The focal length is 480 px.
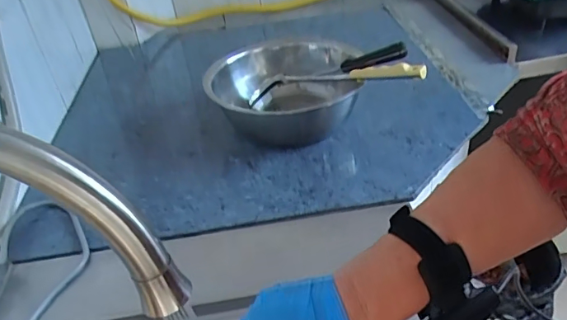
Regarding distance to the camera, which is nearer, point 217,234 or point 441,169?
point 217,234

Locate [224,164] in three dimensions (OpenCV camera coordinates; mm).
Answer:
(-98, 7, 816)

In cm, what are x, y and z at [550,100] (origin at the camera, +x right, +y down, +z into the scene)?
(19.7, -4.4, 34.8)

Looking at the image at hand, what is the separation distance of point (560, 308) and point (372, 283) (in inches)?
49.28

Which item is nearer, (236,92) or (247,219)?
(247,219)

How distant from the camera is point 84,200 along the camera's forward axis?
237 millimetres

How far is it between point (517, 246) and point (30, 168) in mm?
334

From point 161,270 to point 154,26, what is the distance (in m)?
1.152

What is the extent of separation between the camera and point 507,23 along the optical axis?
1.403 metres

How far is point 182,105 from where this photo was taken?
1.025 m

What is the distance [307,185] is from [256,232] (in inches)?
4.73

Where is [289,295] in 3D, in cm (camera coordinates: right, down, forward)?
(0.5, 10.3, 36.8)

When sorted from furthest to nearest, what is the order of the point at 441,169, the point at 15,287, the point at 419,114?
the point at 419,114, the point at 441,169, the point at 15,287

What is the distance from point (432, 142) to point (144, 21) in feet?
2.771

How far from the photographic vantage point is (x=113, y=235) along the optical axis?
0.803ft

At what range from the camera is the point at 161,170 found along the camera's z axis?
811 mm

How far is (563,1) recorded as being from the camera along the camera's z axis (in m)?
1.080

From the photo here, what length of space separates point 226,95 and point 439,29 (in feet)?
2.059

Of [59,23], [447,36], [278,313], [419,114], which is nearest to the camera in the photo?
[278,313]

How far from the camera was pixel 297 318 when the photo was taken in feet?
1.153

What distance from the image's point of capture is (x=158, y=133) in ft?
3.078

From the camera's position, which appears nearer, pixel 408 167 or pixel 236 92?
pixel 408 167

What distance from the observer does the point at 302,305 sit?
35.9 cm
